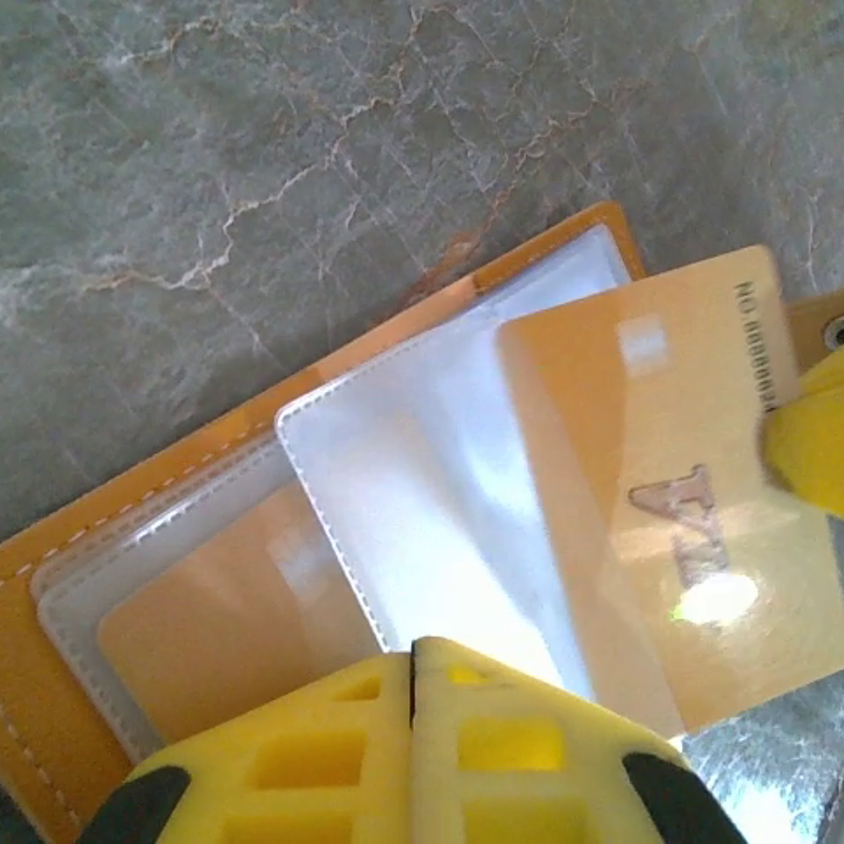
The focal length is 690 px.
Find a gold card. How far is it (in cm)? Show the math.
Location: (644, 385)
Endpoints: (632, 286), (742, 709)
Apparent size = √((742 - 632)² + (709 - 286)²) = 437 px
True size ≈ 8.3 cm
Distance from the camera = focal length · true size / apparent size = 690 · 8.3 / 437 = 13.1 cm
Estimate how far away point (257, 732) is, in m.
0.069
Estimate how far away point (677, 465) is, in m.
0.127
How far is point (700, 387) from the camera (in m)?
0.126
